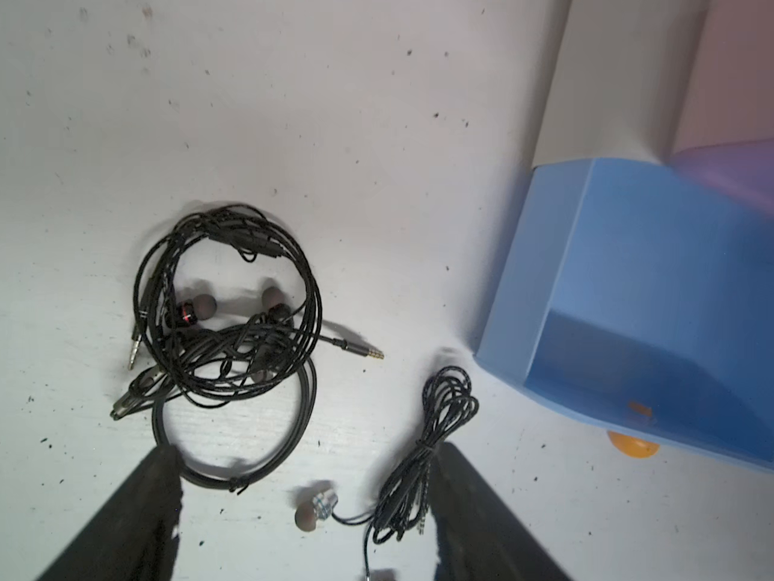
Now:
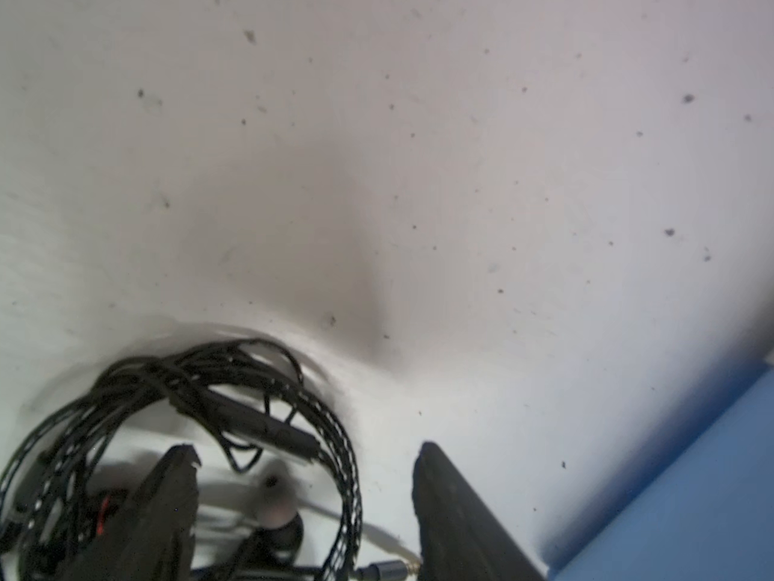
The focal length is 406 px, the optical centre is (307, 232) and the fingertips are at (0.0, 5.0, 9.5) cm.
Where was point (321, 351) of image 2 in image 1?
[275, 210]
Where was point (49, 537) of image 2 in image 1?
[159, 326]
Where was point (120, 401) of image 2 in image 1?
[186, 232]
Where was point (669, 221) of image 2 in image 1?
[433, 109]
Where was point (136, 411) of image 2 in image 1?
[191, 245]
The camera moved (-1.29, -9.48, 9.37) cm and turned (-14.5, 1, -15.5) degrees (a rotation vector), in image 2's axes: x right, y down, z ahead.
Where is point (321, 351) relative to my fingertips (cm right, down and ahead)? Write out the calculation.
Match in image 1: (275, 210)
Lens distortion: small
Without the rotation = (275, 210) rotated by (14.5, -1, 15.5) degrees = (288, 95)
Disparity in y = 95 - 351 = -256 px
Pixels from centre = 95 - 232 = -137 px
Depth = (focal length * move down - pixels from centre * move ahead) / disparity = (406 * (-9.48) - (-137) * 9.37) / (-256) = (-3848.88 - (-1283.69)) / (-256) = -2565.19 / (-256) = 10.0 cm
Right of the camera = (x - centre x) * depth / focal length = (321 - 307) * 10.0 / 406 = 0.3 cm
Down from the camera = (y - centre y) * depth / focal length = (351 - 232) * 10.0 / 406 = 2.9 cm
Offset = (right, down, depth) - fingertips = (0.3, 2.9, 10.0) - (0.0, 5.0, 9.5) = (0.3, -2.1, 0.5) cm
Between the fingers? no
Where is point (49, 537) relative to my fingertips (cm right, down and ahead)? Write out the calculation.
Match in image 1: (159, 326)
Lens distortion: small
Without the rotation = (159, 326) rotated by (14.5, -1, 15.5) degrees = (147, 180)
Disparity in y = 180 - 537 = -357 px
Pixels from centre = 180 - 232 = -52 px
Depth = (focal length * move down - pixels from centre * move ahead) / disparity = (406 * (-9.48) - (-52) * 9.37) / (-357) = (-3848.88 - (-487.24)) / (-357) = -3361.64 / (-357) = 9.4 cm
Right of the camera: about -6.0 cm
Down from the camera: about 6.7 cm
Offset = (right, down, depth) - fingertips = (-6.0, 6.7, 9.4) - (0.0, 5.0, 9.5) = (-6.0, 1.7, -0.1) cm
Between the fingers? no
